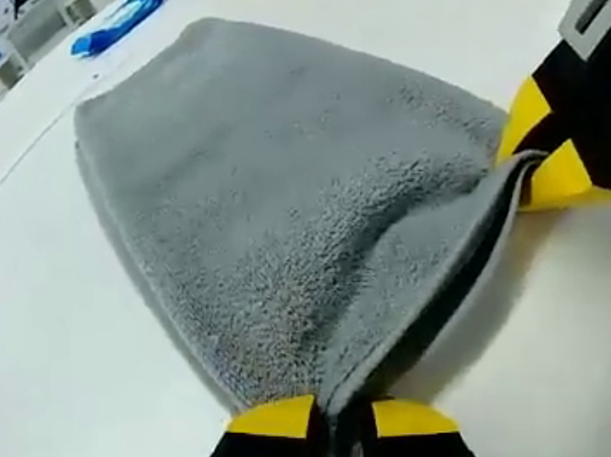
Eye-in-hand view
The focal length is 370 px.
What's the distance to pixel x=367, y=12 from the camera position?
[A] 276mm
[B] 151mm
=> A
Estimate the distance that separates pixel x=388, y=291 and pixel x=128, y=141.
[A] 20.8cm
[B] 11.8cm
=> A
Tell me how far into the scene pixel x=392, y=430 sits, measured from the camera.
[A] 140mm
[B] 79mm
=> B
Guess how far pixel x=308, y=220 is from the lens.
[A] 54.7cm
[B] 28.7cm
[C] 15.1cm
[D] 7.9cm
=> C
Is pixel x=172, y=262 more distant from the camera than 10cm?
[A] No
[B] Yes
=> B
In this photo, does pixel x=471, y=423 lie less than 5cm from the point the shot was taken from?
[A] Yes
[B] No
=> B
